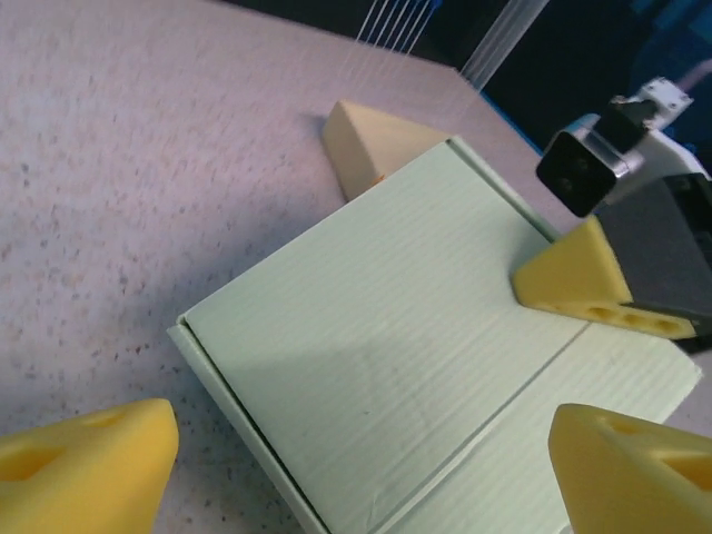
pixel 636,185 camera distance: 22.2 centimeters
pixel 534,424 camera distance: 15.2 centimeters
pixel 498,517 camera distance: 13.9 centimeters
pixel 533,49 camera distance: 72.4 centimeters
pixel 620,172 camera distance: 21.5 centimeters
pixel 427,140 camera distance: 39.7 centimeters
